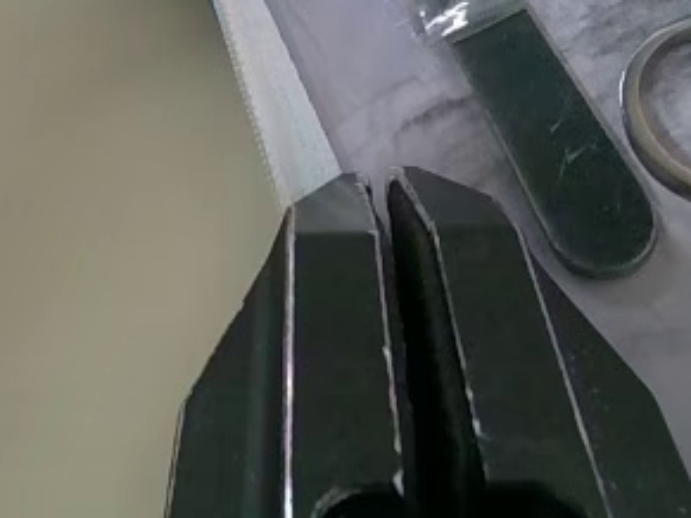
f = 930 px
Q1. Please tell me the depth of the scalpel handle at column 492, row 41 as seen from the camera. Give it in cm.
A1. Around 11.7 cm

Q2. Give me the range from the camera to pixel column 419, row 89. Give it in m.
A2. Around 0.117 m

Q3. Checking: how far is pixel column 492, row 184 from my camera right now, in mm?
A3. Around 110 mm

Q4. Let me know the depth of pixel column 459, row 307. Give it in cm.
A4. Around 7.0 cm

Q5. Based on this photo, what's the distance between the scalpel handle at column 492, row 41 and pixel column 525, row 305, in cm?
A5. Around 5.4 cm

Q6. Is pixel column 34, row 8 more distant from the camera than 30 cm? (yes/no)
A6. No

